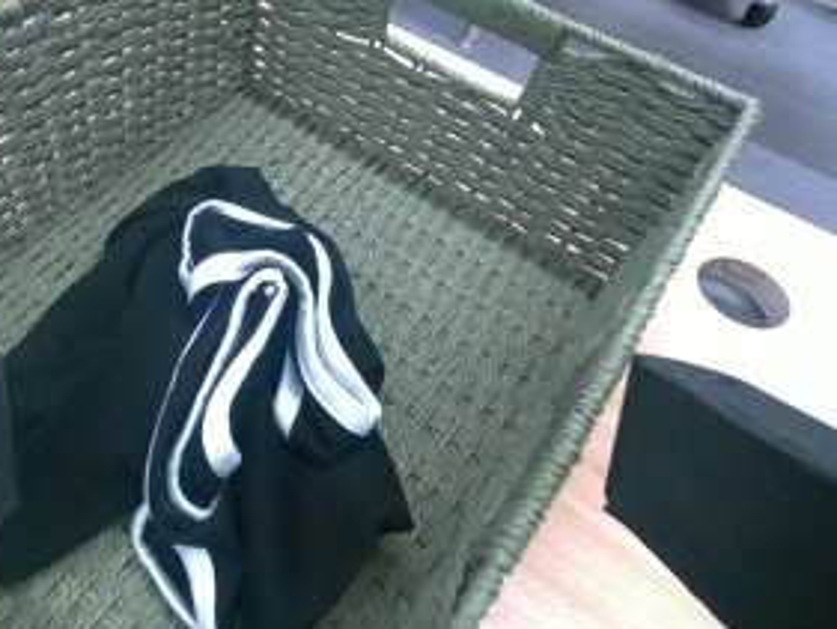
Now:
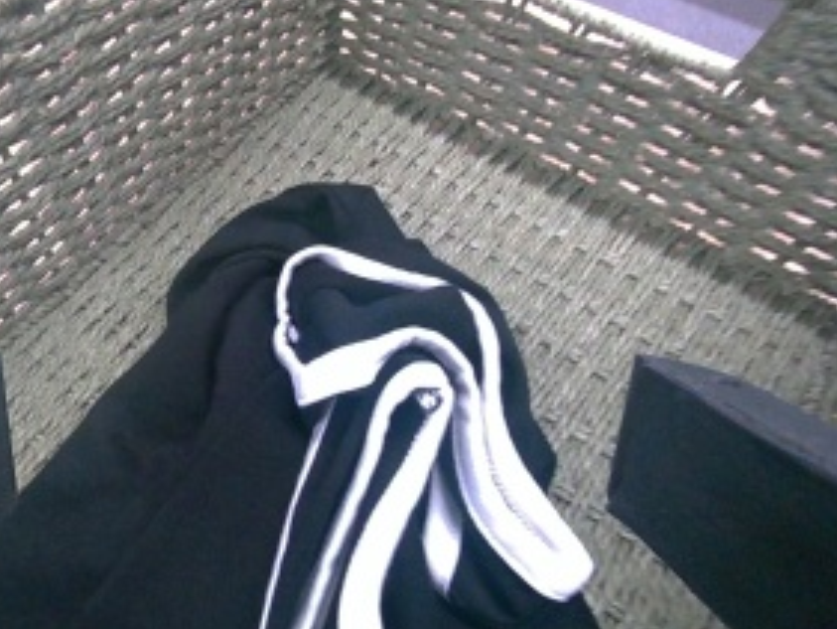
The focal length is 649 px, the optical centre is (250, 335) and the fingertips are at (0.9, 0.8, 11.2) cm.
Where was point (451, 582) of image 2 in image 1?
[291, 429]
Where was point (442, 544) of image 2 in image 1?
[287, 404]
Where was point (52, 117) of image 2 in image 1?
[23, 103]
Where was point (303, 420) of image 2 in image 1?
[192, 316]
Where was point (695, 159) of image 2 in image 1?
[502, 166]
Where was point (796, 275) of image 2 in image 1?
[574, 255]
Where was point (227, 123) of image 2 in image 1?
[160, 125]
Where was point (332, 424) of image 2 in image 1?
[211, 315]
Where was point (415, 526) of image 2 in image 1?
[264, 383]
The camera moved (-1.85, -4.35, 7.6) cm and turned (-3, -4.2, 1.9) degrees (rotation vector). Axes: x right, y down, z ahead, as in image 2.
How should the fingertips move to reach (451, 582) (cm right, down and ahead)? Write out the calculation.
Same point in image 1: (291, 429)
Lens distortion: small
With the camera's turn undone = (291, 429) rotated by (3, 4.2, -1.9) degrees = (341, 393)
Disparity in y = 393 - 582 = -189 px
Pixels from centre = 393 - 335 = 58 px
Depth = (focal length * move down - pixels from centre * move ahead) / disparity = (649 * (-4.35) - 58 * 7.6) / (-189) = (-2823.15 - 440.8) / (-189) = -3263.95 / (-189) = 17.3 cm
Right of the camera = (x - centre x) * depth / focal length = (451 - 250) * 17.3 / 649 = 5.4 cm
Down from the camera = (y - centre y) * depth / focal length = (582 - 335) * 17.3 / 649 = 6.6 cm
Offset = (right, down, depth) - fingertips = (5.4, 6.6, 17.3) - (0.9, 0.8, 11.2) = (4.5, 5.8, 6.1) cm
Between the fingers? no
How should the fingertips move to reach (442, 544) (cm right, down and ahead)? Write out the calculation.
Same point in image 1: (287, 404)
Lens distortion: small
With the camera's turn undone = (287, 404) rotated by (3, 4.2, -1.9) degrees = (336, 368)
Disparity in y = 368 - 544 = -176 px
Pixels from centre = 368 - 335 = 33 px
Depth = (focal length * move down - pixels from centre * move ahead) / disparity = (649 * (-4.35) - 33 * 7.6) / (-176) = (-2823.15 - 250.8) / (-176) = -3073.95 / (-176) = 17.5 cm
Right of the camera = (x - centre x) * depth / focal length = (442 - 250) * 17.5 / 649 = 5.2 cm
Down from the camera = (y - centre y) * depth / focal length = (544 - 335) * 17.5 / 649 = 5.6 cm
Offset = (right, down, depth) - fingertips = (5.2, 5.6, 17.5) - (0.9, 0.8, 11.2) = (4.3, 4.8, 6.3) cm
Between the fingers? no
